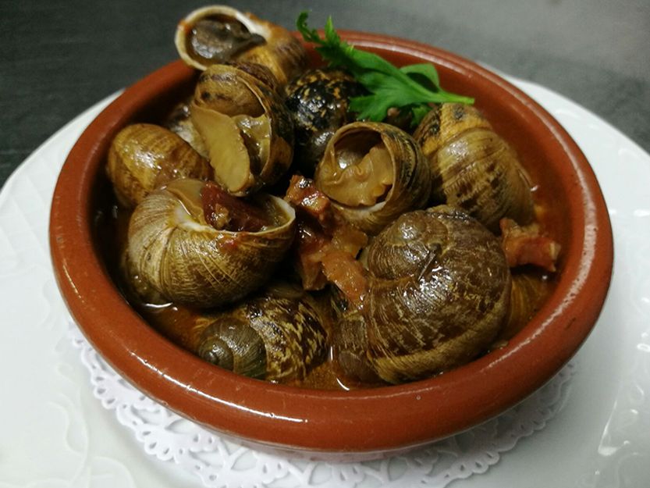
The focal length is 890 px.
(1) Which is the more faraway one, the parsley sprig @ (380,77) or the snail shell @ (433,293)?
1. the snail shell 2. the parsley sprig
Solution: 2.
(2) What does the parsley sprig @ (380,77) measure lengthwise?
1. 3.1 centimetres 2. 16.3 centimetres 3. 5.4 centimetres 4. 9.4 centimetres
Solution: 3.
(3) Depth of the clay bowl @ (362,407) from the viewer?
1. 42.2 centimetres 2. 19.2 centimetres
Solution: 2.
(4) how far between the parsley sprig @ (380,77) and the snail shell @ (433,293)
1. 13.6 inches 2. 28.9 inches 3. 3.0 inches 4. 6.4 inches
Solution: 3.
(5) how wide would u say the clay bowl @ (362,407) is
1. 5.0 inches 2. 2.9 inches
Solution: 1.
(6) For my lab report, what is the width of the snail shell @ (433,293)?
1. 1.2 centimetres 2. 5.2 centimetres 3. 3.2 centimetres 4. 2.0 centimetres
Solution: 3.
